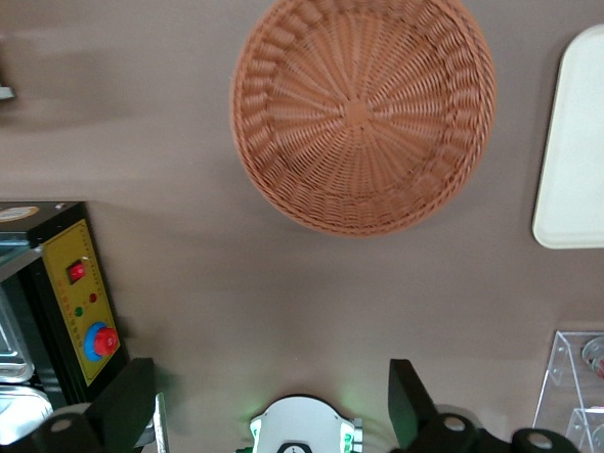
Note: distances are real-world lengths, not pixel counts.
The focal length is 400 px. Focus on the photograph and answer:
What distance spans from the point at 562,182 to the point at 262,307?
451 mm

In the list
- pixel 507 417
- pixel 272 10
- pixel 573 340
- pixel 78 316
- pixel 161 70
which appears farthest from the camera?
pixel 507 417

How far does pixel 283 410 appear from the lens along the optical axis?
2.159 feet

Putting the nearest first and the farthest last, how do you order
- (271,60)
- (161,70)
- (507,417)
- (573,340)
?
(271,60) < (161,70) < (573,340) < (507,417)

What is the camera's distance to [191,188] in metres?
0.56

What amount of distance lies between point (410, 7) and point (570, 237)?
1.198ft

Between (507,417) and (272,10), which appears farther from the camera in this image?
(507,417)

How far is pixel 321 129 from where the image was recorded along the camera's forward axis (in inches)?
19.56

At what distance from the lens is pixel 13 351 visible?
520 mm

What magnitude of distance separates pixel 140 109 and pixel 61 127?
11.9 cm

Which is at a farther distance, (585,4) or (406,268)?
(406,268)

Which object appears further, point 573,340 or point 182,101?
point 573,340

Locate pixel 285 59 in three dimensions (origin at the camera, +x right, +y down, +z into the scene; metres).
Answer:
(-0.020, -0.195, 0.469)

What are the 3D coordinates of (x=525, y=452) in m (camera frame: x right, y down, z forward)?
(0.052, 0.053, 0.090)

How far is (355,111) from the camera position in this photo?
1.585ft

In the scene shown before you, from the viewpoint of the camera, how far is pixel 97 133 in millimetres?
541

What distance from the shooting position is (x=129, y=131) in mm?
536

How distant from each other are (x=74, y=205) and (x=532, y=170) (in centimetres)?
61.6

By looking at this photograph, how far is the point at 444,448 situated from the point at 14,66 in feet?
2.11

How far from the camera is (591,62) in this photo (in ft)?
1.47

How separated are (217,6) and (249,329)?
46.0cm

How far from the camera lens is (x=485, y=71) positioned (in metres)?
0.41

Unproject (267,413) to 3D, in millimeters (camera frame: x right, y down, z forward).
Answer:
(-59, 325, 678)
